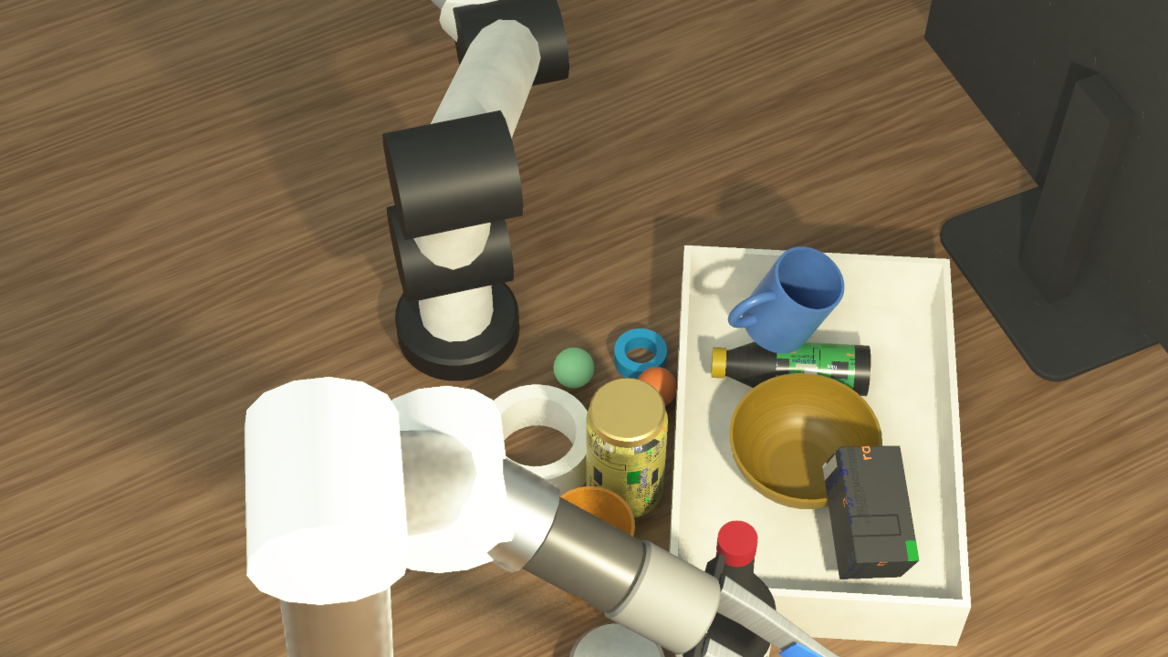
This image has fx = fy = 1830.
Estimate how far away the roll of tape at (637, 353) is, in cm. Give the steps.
Physical span ≈ 5.1 cm
Endpoints: (614, 353), (666, 353)
Span in pixels = 666 − 614 = 52 px
Depth = focal length × physical span ÷ span in pixels = 1830 × 5.1 ÷ 52 = 179.5 cm
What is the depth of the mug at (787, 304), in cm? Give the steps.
Physical span ≈ 10.5 cm
Endpoints: (755, 341), (829, 258)
Span in pixels = √((829 − 755)² + (341 − 258)²) = 111 px
Depth = focal length × physical span ÷ span in pixels = 1830 × 10.5 ÷ 111 = 173.1 cm
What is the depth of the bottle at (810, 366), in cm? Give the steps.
Physical span ≈ 15.1 cm
Endpoints: (712, 361), (870, 370)
Span in pixels = √((870 − 712)² + (370 − 361)²) = 158 px
Depth = focal length × physical span ÷ span in pixels = 1830 × 15.1 ÷ 158 = 174.9 cm
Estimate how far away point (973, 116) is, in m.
2.008
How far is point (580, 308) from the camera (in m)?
1.856
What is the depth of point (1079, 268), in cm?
181.6
